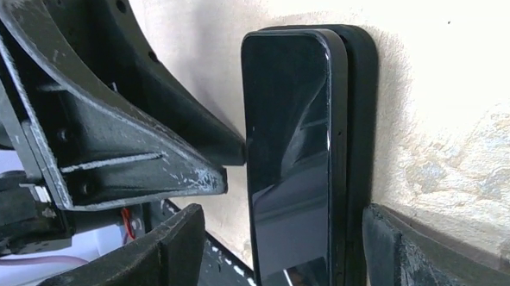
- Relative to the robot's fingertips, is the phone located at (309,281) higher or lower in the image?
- Lower.
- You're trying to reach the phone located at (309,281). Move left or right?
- Right.
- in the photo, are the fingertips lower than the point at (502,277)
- No.
